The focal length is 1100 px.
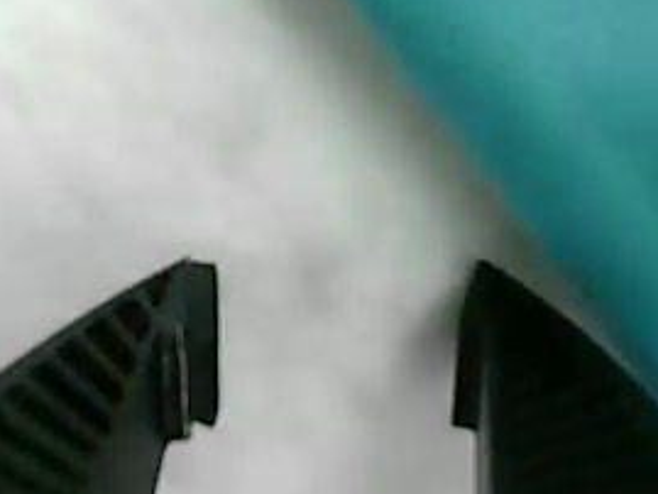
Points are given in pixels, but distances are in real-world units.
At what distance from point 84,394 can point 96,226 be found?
0.194ft

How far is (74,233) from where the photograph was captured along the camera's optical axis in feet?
0.54

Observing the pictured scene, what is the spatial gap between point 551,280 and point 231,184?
5.0 cm

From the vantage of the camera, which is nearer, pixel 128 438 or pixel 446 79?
pixel 128 438

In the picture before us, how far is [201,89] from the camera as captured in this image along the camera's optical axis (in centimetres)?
15.9

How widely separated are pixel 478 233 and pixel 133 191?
0.169 ft

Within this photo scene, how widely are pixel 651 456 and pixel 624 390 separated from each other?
0.46 inches

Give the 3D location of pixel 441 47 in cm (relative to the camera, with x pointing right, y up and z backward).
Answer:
(1.4, 2.5, -13.6)

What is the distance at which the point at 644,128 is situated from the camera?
131mm

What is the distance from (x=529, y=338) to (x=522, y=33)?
37 mm

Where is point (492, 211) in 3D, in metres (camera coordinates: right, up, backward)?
(0.024, 0.005, -0.163)

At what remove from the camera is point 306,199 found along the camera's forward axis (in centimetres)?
16.4

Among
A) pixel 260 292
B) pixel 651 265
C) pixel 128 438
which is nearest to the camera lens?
pixel 128 438

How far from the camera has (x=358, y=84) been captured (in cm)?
15.8

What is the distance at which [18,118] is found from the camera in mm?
160

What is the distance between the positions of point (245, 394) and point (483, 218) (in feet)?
0.15

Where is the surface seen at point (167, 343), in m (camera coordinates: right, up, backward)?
(-0.018, -0.011, -0.122)

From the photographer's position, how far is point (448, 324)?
16.8cm

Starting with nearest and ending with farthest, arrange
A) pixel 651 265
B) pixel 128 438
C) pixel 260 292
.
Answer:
pixel 128 438 < pixel 651 265 < pixel 260 292

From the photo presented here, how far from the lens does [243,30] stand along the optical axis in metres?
0.16

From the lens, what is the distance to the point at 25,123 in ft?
0.53

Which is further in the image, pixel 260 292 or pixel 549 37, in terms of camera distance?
pixel 260 292

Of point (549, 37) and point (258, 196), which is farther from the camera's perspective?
point (258, 196)
